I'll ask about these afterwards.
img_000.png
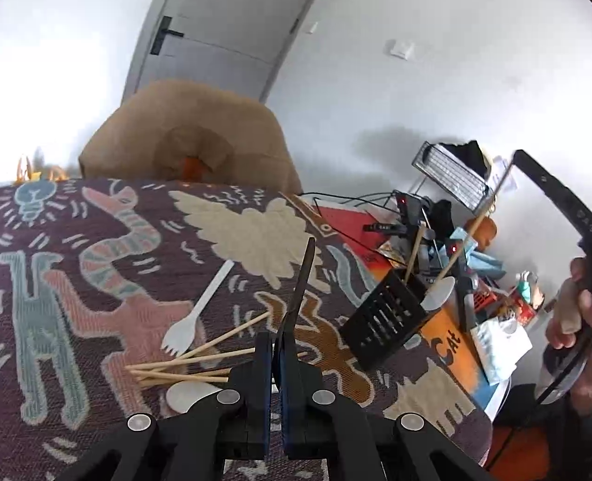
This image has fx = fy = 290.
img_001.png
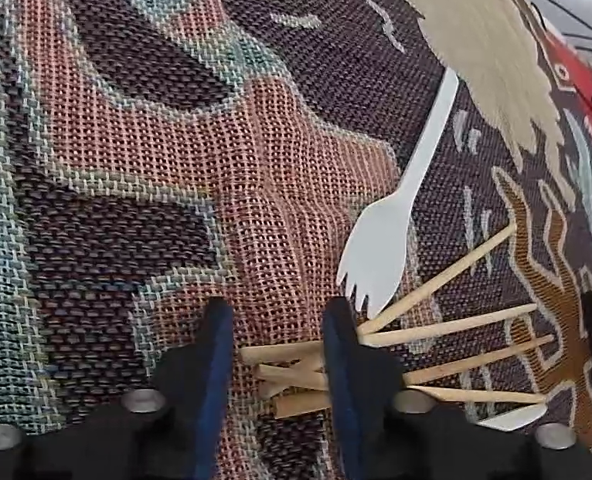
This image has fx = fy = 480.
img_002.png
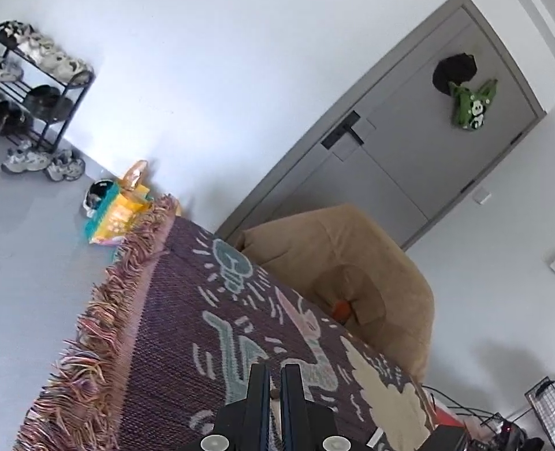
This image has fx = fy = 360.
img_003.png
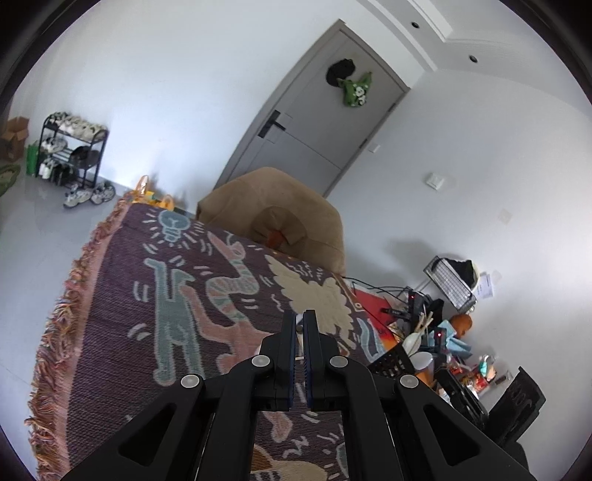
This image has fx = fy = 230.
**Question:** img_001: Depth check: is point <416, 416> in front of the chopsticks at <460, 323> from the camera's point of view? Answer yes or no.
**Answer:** Yes.

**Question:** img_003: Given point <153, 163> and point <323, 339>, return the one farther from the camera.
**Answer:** The farther one is point <153, 163>.

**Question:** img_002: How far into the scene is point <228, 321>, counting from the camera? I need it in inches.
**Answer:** Somewhere near 16.4 inches.

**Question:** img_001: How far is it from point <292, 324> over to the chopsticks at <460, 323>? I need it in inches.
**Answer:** Best guess: 3.1 inches.

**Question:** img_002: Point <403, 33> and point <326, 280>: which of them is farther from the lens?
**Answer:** Point <403, 33>, it's more distant.

